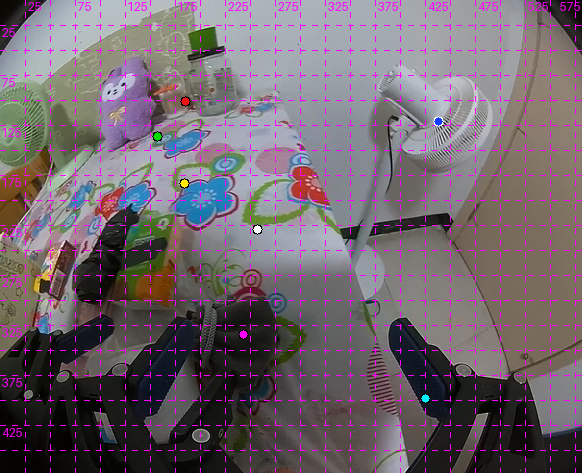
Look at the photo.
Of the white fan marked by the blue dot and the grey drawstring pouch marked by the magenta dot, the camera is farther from the white fan.
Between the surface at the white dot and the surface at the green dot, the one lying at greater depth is the surface at the green dot.
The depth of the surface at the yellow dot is two hundred seventy-two millimetres.
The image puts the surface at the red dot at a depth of four hundred forty-three millimetres.
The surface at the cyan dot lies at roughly sixty-one millimetres from the camera.
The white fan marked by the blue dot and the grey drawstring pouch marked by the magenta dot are five hundred seventy-nine millimetres apart.
